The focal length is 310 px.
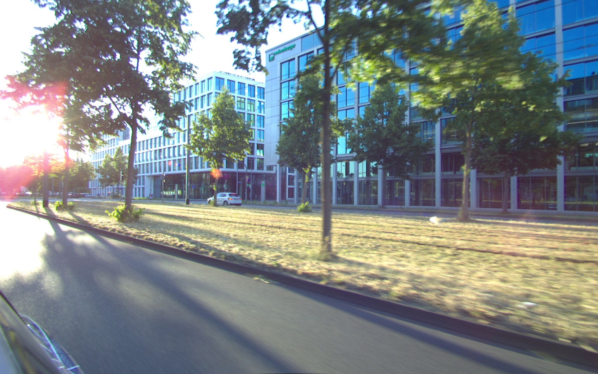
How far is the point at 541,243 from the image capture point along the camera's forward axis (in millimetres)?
8058

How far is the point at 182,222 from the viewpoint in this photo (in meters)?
14.1

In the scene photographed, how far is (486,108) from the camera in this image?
14580mm

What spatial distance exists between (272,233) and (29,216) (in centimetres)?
1724

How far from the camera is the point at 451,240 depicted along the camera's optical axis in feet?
28.1

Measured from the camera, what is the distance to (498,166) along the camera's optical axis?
75.8 ft

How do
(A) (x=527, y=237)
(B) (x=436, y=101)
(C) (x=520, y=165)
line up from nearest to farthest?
(B) (x=436, y=101) → (A) (x=527, y=237) → (C) (x=520, y=165)

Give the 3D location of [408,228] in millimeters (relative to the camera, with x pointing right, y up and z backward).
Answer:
(4227, -1540, -11501)

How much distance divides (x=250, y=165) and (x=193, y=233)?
65.5 m

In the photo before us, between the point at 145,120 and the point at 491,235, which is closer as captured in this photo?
the point at 491,235

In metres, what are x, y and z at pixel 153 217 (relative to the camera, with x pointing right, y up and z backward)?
(-7.61, -1.64, -16.81)

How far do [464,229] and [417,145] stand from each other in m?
18.2

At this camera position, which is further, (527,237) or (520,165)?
(520,165)

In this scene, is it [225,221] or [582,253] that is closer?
[582,253]

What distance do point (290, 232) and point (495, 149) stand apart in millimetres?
19580

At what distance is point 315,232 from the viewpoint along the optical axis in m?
10.2

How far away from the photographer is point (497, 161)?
2263 centimetres

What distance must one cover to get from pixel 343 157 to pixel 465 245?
39.2 meters

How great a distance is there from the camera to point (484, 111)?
46.3ft

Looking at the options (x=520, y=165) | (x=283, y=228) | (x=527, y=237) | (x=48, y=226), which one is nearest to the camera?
(x=527, y=237)

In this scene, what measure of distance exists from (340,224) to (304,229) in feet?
7.23

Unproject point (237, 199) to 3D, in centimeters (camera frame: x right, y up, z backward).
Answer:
(-550, -133, -3027)

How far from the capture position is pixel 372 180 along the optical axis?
4503 centimetres
